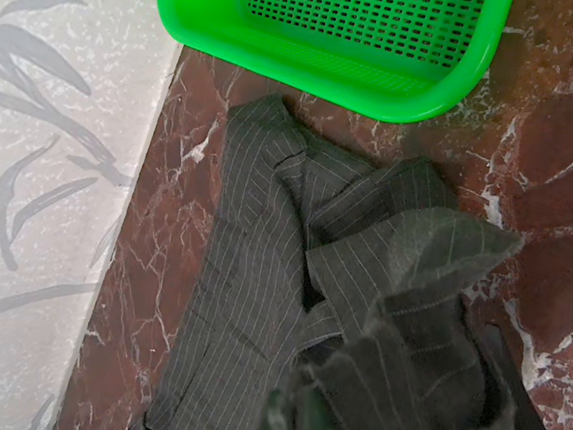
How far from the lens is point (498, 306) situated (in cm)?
39.2

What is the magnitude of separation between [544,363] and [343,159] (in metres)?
0.221

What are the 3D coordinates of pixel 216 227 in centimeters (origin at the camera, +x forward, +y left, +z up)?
(58.1, 8.5, -1.2)

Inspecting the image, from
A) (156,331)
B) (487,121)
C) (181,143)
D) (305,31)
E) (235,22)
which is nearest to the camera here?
(487,121)

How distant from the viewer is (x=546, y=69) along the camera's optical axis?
0.349 m

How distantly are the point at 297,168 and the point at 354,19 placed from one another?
0.491 feet

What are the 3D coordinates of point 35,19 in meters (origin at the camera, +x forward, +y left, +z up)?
(0.526, 0.293, 0.214)

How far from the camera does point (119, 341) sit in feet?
2.520

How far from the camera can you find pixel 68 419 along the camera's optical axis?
89.6 cm

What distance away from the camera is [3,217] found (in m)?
0.655

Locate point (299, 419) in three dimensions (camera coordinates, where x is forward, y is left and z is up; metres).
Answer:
(0.088, -0.002, -0.032)

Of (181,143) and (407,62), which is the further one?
(181,143)

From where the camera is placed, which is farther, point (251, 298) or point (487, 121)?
point (251, 298)

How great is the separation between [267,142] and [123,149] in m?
0.326

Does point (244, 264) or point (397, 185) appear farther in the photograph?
point (244, 264)

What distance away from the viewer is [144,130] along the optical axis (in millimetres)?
716

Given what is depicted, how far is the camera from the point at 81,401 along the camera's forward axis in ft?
2.815

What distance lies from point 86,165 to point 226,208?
262 millimetres

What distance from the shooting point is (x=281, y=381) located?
0.513m

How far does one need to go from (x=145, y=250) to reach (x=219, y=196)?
0.581 ft

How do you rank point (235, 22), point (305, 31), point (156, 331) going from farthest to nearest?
point (156, 331)
point (235, 22)
point (305, 31)

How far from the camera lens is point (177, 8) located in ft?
1.613

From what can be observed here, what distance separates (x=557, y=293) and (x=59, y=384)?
89.1 cm
